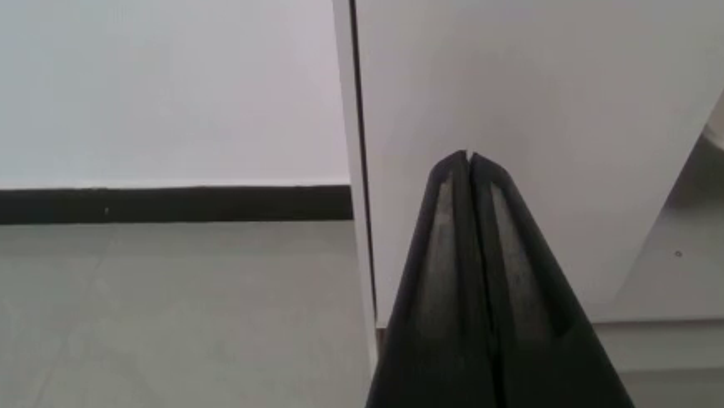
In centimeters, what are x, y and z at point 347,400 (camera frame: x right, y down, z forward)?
(-1.4, 19.4, 53.8)

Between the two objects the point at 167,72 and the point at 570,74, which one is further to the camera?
the point at 167,72

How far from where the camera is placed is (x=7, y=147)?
60.6 cm

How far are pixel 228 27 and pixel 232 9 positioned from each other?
0.061ft

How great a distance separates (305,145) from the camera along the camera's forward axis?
0.58 meters

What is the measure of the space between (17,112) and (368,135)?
44.5cm

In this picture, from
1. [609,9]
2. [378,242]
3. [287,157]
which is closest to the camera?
[609,9]

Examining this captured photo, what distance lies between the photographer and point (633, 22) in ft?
0.80

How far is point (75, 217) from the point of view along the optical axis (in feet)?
2.16

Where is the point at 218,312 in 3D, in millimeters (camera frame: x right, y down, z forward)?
(-153, 117, 601)

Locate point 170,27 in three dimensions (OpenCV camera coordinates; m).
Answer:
(-0.171, -0.158, 0.501)

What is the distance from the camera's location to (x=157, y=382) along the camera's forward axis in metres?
0.56

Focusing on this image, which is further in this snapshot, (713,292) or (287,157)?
(287,157)

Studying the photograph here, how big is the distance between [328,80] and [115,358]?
0.36 meters

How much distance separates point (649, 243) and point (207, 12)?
18.26 inches

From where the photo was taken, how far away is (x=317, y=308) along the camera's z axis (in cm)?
59.5

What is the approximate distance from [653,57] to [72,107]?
1.751ft

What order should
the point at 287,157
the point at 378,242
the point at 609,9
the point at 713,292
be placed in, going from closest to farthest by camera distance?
the point at 609,9 → the point at 378,242 → the point at 713,292 → the point at 287,157

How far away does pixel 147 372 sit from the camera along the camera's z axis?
0.57 m

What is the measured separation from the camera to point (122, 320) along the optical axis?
0.60 m

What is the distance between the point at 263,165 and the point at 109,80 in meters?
0.17

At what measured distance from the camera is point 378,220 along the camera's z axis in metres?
0.35

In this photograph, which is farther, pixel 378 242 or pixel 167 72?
pixel 167 72
